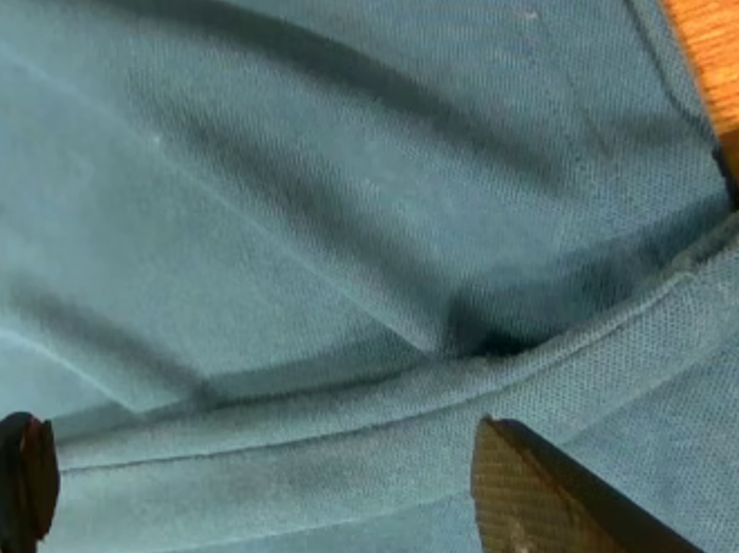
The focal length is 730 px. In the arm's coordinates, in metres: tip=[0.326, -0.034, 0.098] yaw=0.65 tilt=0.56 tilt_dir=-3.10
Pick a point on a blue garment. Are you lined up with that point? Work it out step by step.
Blue garment: pixel (209, 166)
Where the gripper would land: (458, 272)
Error right in the image ≈ -0.078 m
Error up in the image ≈ 0.024 m
Image right, in the arm's axes = (cos(yaw), sin(yaw)) = (cos(0.65), sin(0.65)) = (0.796, 0.605)
Image up, in the arm's axes = (-sin(yaw), cos(yaw)) = (-0.605, 0.796)
Move = error right × image right + error up × image up = -0.078 × (0.796, 0.605) + 0.024 × (-0.605, 0.796) = (-0.077, -0.028) m
Goal = tip + move = (0.326, -0.034) + (-0.077, -0.028) = (0.249, -0.062) m
Length of the move = √((-0.077)² + (-0.028)²) = 0.082 m
Lined up (within 0.02 m)? 0.082 ≥ 0.02, so no
